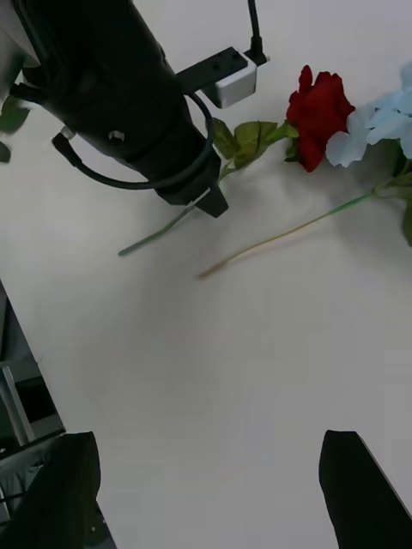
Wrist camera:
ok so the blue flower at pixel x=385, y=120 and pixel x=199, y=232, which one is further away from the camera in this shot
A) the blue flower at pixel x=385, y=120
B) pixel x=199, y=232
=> B) pixel x=199, y=232
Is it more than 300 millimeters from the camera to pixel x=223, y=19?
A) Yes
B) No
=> A) Yes
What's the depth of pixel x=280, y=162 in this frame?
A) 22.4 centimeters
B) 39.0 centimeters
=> B) 39.0 centimeters
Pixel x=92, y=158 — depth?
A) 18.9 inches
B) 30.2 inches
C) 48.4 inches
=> A) 18.9 inches
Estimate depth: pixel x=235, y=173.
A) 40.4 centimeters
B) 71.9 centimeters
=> A) 40.4 centimeters
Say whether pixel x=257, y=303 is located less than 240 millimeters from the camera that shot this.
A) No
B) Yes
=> A) No
